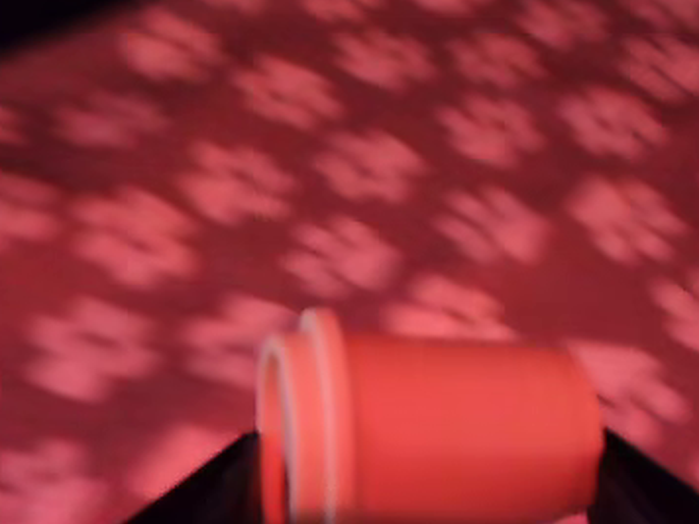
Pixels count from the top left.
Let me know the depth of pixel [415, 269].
It's roughly 26 cm from the lens.
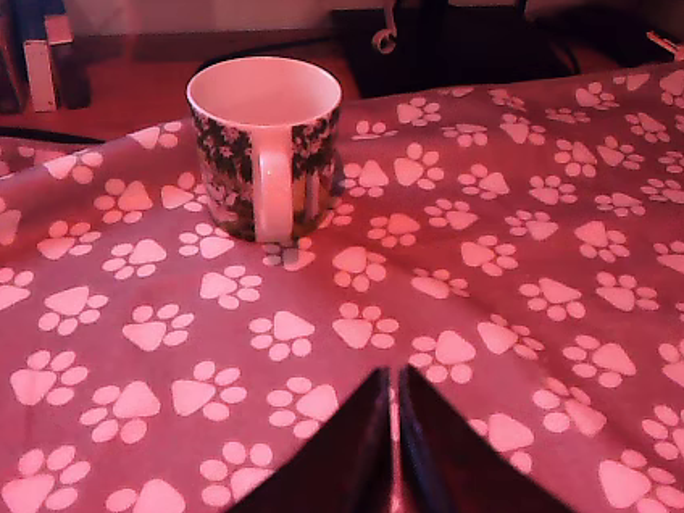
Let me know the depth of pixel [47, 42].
It's roughly 49 cm from the lens.
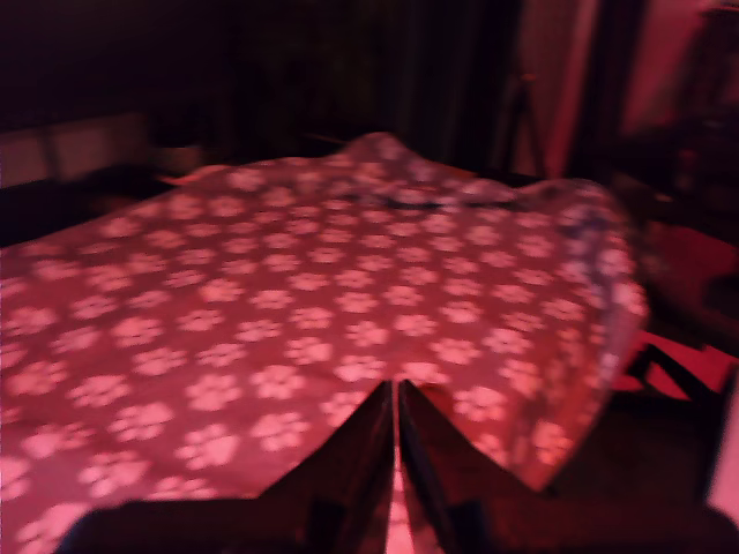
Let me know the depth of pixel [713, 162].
It's roughly 38 cm from the lens.
